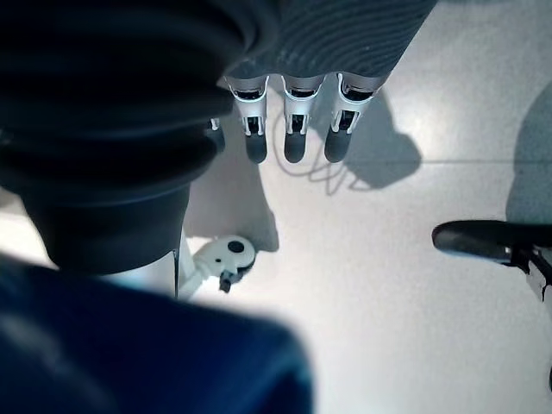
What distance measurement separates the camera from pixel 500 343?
1.793 feet

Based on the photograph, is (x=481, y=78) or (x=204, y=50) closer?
(x=204, y=50)

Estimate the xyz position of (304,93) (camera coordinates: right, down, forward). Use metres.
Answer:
(0.019, -0.056, 0.121)

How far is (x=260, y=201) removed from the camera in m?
0.61

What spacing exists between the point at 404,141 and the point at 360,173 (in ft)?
0.28

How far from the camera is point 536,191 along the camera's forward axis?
0.42 m

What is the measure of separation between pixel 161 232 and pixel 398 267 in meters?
0.57

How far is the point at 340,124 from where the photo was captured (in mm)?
170

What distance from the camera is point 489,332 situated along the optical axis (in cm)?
54.5

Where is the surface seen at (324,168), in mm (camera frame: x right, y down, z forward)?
(120, -100, 527)

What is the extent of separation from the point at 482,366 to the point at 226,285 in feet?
1.90

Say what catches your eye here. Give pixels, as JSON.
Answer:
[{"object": "blue handle", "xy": [146, 354]}]

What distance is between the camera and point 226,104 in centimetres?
6.1

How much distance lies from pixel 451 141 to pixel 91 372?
1.706 ft

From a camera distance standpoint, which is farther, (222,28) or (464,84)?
(464,84)

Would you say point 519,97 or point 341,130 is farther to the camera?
point 519,97

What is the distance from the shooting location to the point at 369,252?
1.861 feet

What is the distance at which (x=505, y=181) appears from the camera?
0.43 m
